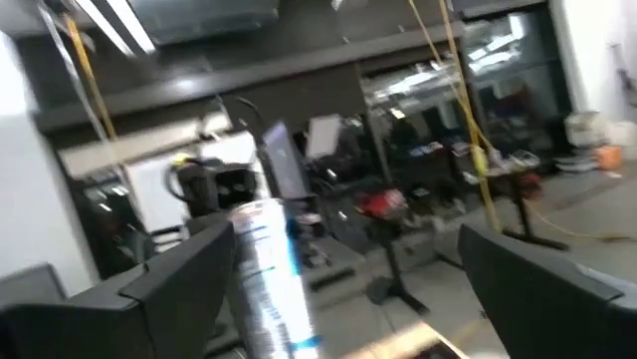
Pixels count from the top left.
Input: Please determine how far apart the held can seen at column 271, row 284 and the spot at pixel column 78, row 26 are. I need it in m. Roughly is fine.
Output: 3.7 m
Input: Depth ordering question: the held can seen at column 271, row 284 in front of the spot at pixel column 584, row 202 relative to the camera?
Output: Yes
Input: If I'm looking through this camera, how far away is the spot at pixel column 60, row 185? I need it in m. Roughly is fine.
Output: 2.9 m
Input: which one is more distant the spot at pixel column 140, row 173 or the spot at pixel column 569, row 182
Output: The spot at pixel column 569, row 182
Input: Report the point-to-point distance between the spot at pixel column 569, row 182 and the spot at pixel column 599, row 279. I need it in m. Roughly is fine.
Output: 5.3 m
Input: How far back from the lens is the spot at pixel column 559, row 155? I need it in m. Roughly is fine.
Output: 4.6 m
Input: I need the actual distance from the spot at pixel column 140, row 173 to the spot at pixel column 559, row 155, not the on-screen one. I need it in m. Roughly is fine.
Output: 5.4 m
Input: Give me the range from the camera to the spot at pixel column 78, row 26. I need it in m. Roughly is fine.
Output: 2.9 m
